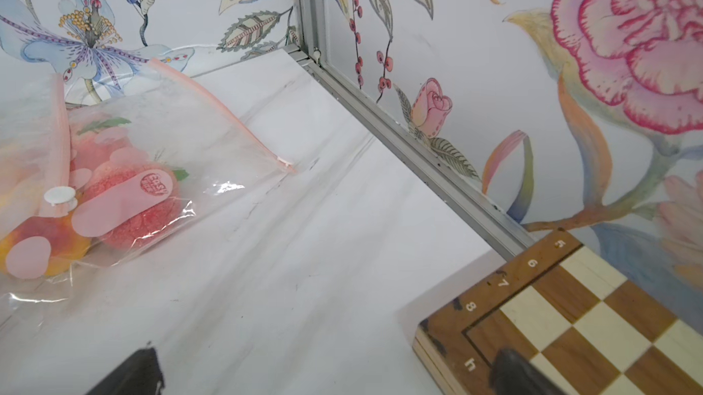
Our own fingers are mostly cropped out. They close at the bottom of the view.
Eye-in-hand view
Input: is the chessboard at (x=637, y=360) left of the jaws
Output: No.
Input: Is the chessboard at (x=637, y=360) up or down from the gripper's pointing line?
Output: Down.
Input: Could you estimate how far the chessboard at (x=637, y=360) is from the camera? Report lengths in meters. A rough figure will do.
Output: ~0.17 meters.
